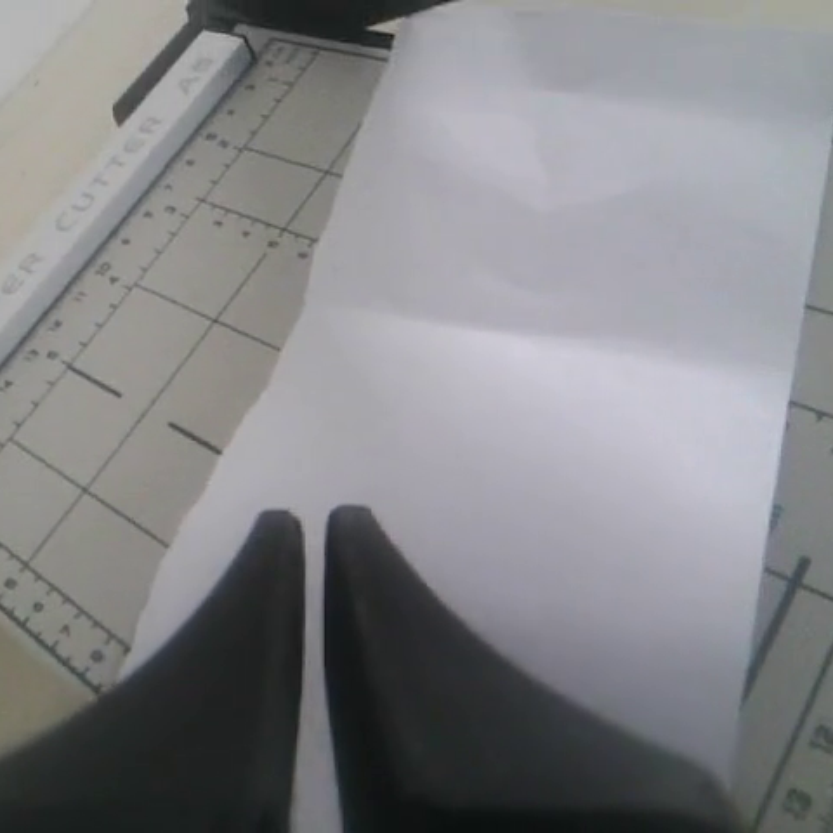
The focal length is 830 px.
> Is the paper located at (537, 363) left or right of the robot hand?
Right
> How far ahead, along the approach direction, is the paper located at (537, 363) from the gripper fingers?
About 57 mm
